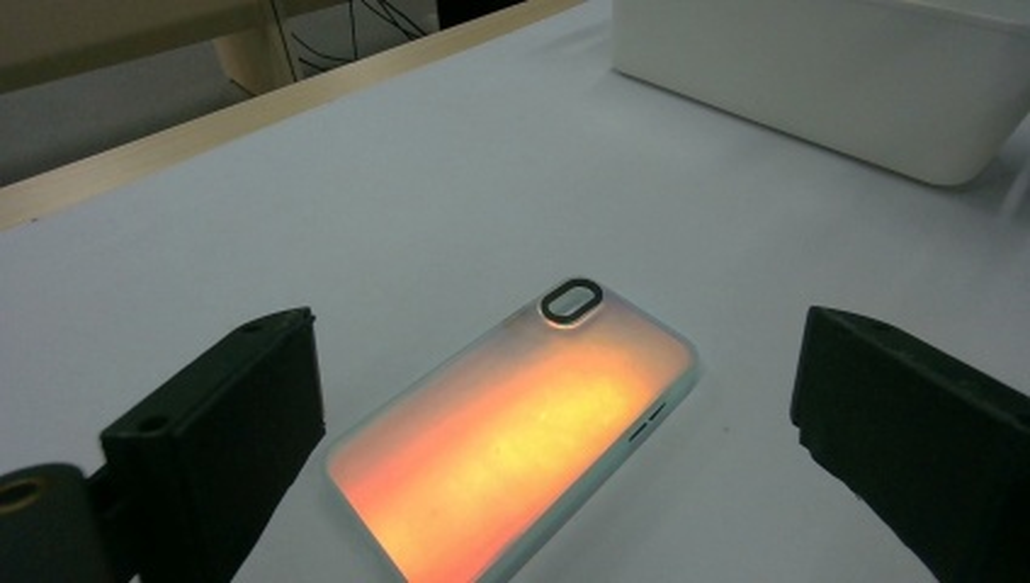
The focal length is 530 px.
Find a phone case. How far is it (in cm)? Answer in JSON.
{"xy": [518, 431], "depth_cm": 20.4}
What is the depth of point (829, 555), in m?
0.175
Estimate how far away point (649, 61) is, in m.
0.402
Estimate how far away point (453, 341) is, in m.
0.239
